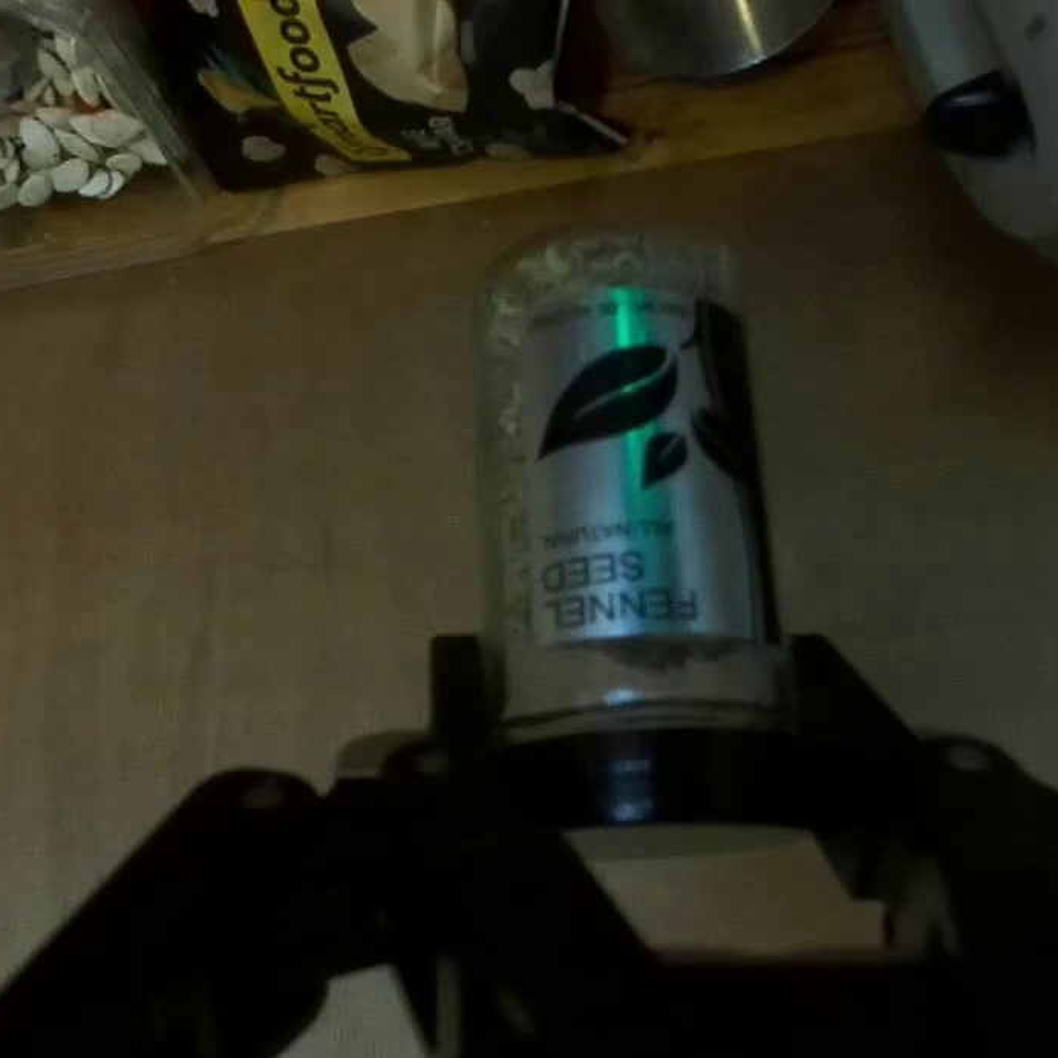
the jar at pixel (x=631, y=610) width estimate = 4 cm
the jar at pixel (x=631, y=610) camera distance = 15 cm
